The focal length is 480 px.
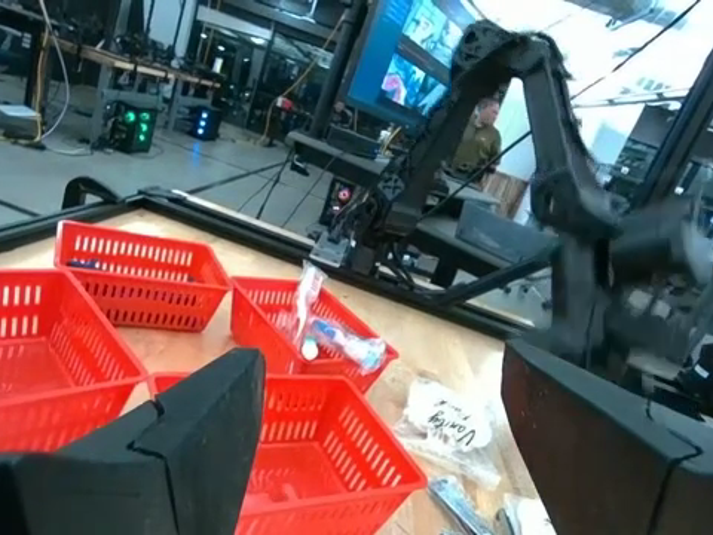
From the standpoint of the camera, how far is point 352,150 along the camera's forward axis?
1398 millimetres

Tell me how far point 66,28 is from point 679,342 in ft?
13.472

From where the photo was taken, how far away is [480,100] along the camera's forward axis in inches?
25.61

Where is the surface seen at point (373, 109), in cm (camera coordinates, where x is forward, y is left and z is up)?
(123.3, -4.1, 40.2)

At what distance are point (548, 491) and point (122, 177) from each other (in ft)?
11.776

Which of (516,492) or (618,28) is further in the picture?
(618,28)

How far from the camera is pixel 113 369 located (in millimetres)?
318

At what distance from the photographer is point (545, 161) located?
523mm

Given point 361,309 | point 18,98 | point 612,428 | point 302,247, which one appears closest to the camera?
point 612,428

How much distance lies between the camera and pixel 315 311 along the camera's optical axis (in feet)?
1.736

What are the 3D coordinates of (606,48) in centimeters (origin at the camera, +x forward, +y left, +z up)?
(390.0, -198.3, 174.0)

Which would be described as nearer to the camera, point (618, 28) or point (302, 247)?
point (302, 247)

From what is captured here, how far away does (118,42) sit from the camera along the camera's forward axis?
3489mm

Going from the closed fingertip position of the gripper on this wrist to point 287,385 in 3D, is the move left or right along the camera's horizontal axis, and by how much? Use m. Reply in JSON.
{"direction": "left", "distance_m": 0.056}

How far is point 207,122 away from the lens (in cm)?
448.6

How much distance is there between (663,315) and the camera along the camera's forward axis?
0.426 m

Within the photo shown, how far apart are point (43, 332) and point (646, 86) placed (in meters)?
4.314

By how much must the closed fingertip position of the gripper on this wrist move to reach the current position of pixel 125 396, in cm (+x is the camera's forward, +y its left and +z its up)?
(17.4, 14.6, -5.7)

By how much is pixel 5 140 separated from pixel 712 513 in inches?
158.03

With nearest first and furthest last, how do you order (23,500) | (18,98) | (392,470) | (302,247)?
(23,500)
(392,470)
(302,247)
(18,98)

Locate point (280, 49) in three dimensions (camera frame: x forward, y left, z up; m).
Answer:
(4.421, 0.711, 2.004)

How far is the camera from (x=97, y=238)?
1.572ft

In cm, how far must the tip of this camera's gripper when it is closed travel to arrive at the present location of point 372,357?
28.8

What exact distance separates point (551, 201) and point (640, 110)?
395.2 centimetres

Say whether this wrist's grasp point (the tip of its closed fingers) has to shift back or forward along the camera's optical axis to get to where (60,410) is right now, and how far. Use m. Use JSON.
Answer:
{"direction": "forward", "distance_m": 0.146}

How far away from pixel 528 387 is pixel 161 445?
2.62 inches
